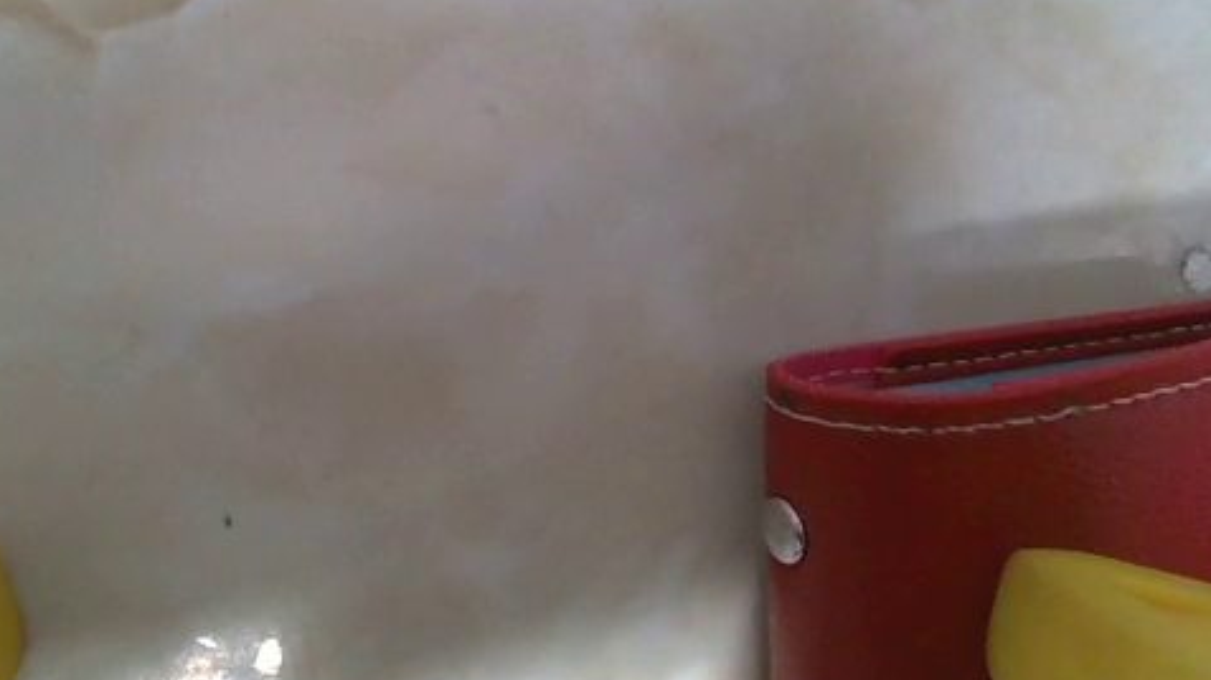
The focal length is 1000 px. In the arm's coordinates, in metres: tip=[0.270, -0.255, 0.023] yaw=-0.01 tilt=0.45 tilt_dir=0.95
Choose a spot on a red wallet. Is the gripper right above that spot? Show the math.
Red wallet: at (1146, 437)
Where the gripper would land: (469, 547)
Gap right in the image ≈ 0.063 m
Gap up in the image ≈ 0.015 m
Image right, in the arm's axes = (cos(yaw), sin(yaw)) = (cos(-0.01), sin(-0.01)) = (1.000, -0.010)
Image up, in the arm's axes = (-sin(yaw), cos(yaw)) = (0.010, 1.000)
Move = gap right × image right + gap up × image up = 0.063 × (1.000, -0.010) + 0.015 × (0.010, 1.000) = (0.063, 0.014) m
Goal = tip + move = (0.270, -0.255) + (0.063, 0.014) = (0.333, -0.241) m
Distance to move = √(0.063² + 0.014²) = 0.065 m
Lined up (within 0.02 m)? 0.065 ≥ 0.02, so no
